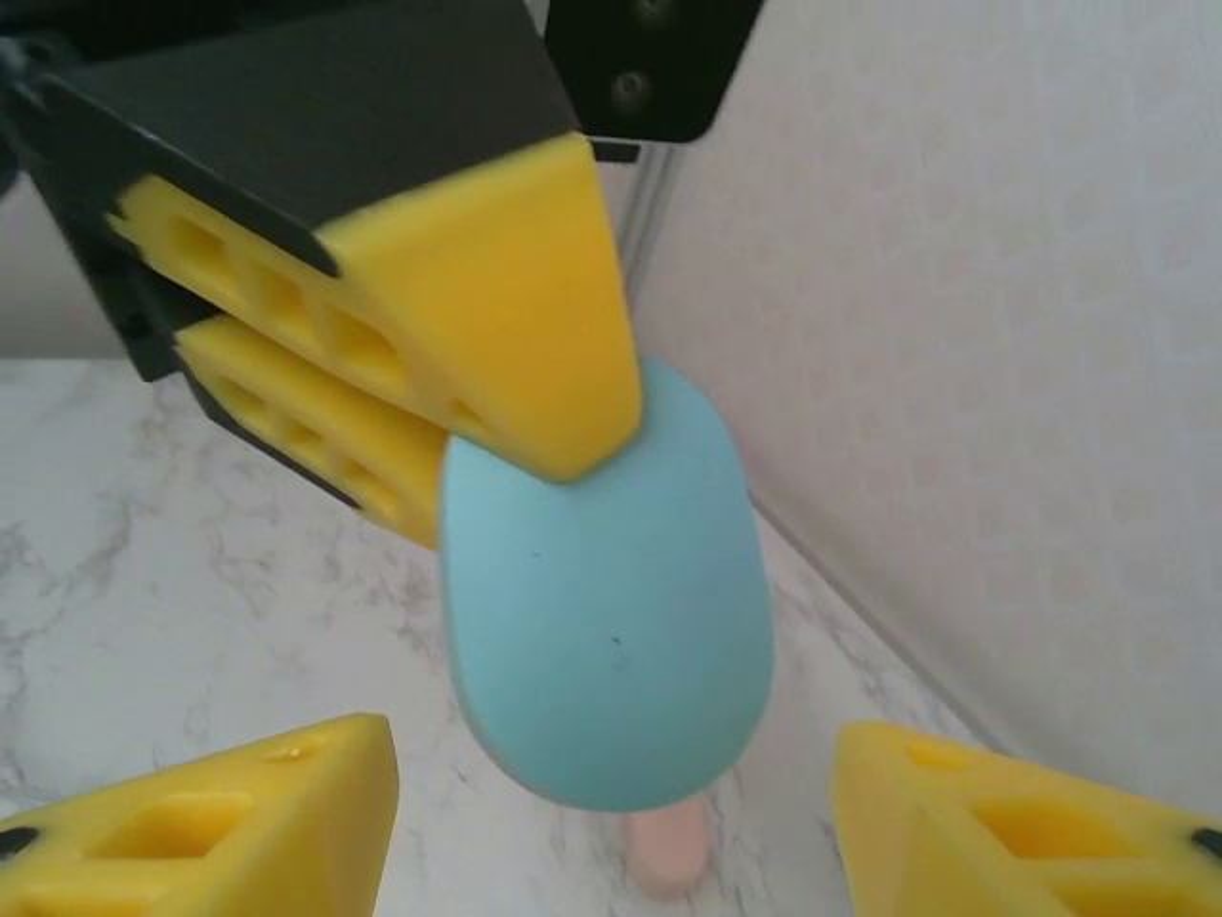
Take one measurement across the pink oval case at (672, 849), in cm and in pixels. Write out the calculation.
True size ≈ 4.4 cm
Opposite edges: (625, 856), (710, 844)
Apparent size = √((710 - 625)² + (856 - 844)²) = 86 px
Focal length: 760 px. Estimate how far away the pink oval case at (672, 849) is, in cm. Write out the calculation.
Distance from the camera = focal length × true size / apparent size = 760 × 4.4 / 86 = 38.9 cm
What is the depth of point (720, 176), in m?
0.76
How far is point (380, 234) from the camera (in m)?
0.08
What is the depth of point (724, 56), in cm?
14.8
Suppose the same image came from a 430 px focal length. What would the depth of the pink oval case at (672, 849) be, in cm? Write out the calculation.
Distance from the camera = focal length × true size / apparent size = 430 × 4.4 / 86 = 22.0 cm
